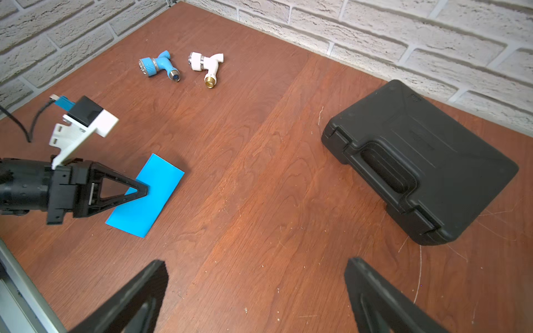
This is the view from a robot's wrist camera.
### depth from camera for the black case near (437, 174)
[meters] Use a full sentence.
The distance between the camera and the black case near (437, 174) comes out to 0.288m.

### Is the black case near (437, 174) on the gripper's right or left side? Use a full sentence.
To grasp the black case near (437, 174), the jaws have to slide right.

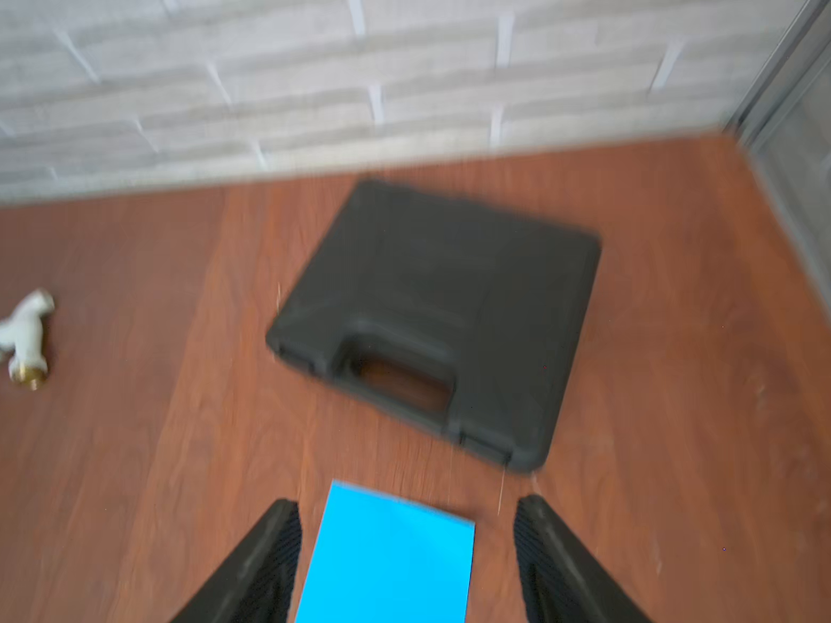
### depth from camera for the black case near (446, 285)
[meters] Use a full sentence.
The distance between the camera and the black case near (446, 285) comes out to 0.289m.

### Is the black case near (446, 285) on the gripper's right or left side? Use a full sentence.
To grasp the black case near (446, 285), the jaws have to slide right.

